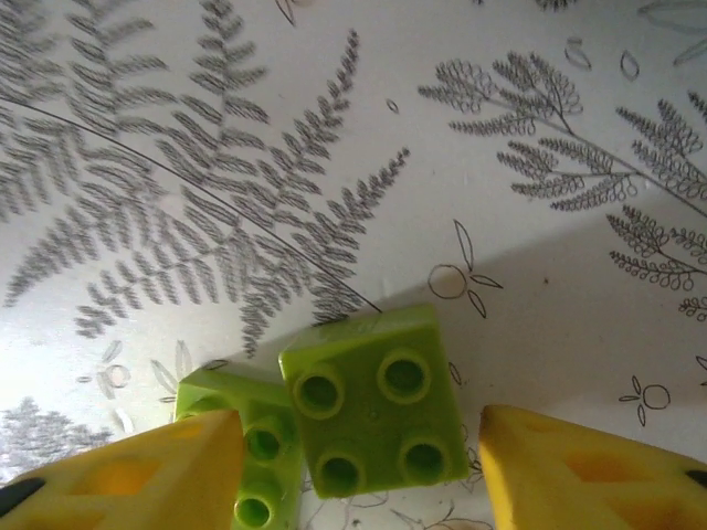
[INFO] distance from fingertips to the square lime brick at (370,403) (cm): 1.3
